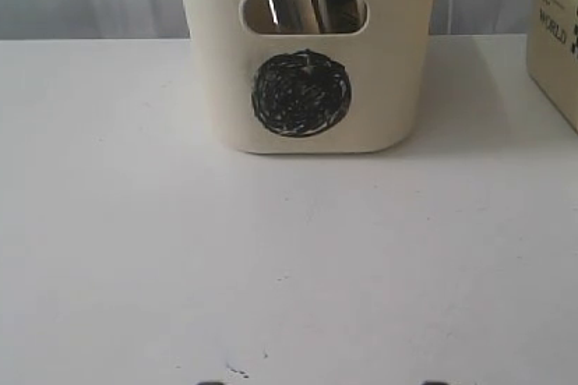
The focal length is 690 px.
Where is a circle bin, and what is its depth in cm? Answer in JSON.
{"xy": [305, 91], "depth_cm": 46.0}
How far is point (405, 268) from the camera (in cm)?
39.6
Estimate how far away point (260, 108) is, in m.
0.47
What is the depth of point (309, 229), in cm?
42.9
